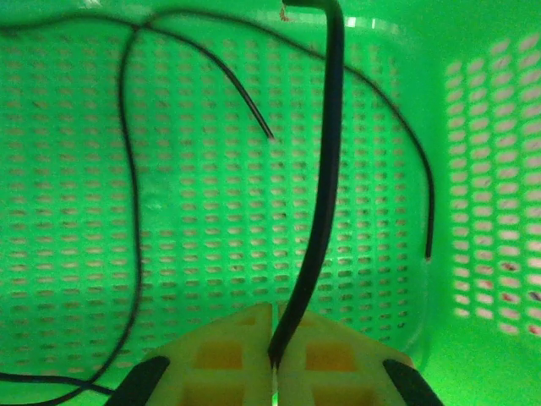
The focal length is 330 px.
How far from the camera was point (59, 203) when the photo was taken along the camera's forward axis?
16.1 centimetres

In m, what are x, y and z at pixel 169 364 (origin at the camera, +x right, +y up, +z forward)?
(-0.019, -0.030, 0.061)

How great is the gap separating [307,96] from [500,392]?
0.545 feet

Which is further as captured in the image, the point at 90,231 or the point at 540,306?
the point at 90,231

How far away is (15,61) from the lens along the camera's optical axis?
0.519 ft

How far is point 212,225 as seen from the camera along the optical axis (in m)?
0.171

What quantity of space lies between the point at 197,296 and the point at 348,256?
0.084 m

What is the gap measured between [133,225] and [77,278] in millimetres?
38

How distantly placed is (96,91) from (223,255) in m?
0.104

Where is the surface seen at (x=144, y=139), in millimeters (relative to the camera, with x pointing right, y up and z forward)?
(-64, 32, 167)

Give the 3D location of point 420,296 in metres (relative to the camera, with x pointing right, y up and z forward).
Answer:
(0.085, -0.053, 0.186)

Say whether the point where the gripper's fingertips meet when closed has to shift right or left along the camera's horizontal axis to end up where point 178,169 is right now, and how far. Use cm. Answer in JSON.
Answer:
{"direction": "left", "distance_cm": 4.8}

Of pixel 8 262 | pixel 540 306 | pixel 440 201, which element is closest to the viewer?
pixel 540 306

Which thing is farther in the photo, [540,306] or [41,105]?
[41,105]

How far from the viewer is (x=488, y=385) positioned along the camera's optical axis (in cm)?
14.9

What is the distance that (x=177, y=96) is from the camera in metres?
0.169

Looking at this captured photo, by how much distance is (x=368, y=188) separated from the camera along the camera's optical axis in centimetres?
18.2

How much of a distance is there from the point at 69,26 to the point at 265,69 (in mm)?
99

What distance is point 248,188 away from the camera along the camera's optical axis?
0.570 feet

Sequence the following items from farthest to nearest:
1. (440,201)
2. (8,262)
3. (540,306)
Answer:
(440,201) > (8,262) > (540,306)

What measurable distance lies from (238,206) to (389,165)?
0.285 feet

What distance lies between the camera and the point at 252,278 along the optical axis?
174 millimetres

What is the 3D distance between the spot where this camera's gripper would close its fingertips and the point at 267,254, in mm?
82

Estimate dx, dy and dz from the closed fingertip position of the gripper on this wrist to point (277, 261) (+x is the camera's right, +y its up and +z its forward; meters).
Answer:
(0.003, 0.003, 0.082)

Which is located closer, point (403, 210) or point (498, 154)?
point (498, 154)

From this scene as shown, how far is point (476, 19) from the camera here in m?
0.149

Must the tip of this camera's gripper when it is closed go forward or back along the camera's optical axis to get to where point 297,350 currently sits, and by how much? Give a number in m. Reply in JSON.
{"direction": "back", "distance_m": 0.027}
